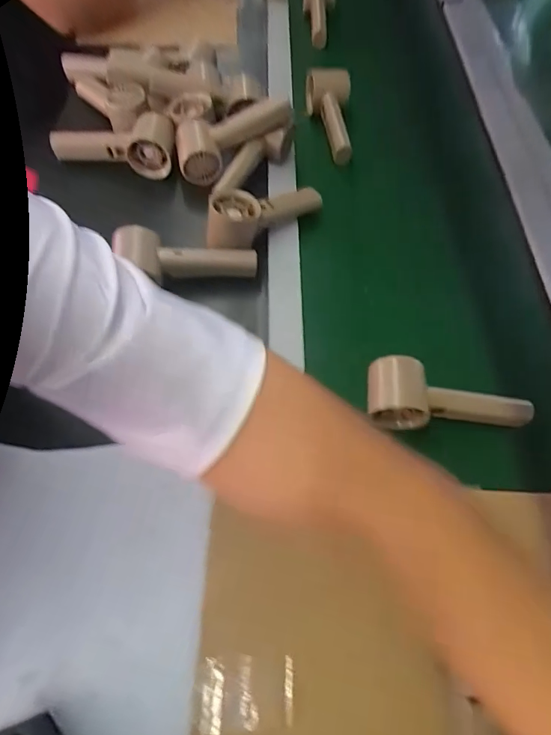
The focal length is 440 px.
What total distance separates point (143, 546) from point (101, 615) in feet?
0.191

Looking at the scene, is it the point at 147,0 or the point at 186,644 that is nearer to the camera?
the point at 186,644

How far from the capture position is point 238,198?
0.510 metres

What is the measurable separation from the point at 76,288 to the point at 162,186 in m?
0.485

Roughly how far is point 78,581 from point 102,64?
2.234 feet

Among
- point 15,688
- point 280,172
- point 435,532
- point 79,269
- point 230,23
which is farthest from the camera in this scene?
point 230,23

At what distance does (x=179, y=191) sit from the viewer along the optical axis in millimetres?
612

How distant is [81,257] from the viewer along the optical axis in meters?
0.189

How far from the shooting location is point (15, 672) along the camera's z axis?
1.077 ft

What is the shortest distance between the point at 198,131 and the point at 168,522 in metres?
0.473

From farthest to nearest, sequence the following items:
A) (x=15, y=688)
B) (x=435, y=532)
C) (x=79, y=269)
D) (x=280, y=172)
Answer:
(x=280, y=172) > (x=15, y=688) > (x=435, y=532) > (x=79, y=269)

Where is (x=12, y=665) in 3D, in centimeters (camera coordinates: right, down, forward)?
(-19.5, 22.1, 33.0)

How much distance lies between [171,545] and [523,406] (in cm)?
35.7

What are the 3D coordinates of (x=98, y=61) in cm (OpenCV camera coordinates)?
(-25.6, -44.2, 64.2)

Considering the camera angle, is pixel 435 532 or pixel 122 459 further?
pixel 122 459

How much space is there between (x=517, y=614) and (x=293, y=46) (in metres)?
1.024

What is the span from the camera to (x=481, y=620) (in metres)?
0.201

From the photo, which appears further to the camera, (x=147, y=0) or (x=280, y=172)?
(x=147, y=0)

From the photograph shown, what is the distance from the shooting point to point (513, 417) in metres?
0.441

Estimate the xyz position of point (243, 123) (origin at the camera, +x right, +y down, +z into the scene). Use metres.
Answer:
(-0.041, -0.312, 0.569)

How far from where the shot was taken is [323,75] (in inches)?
25.83

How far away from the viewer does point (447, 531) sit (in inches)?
8.16

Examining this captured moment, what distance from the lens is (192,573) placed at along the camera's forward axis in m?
0.369
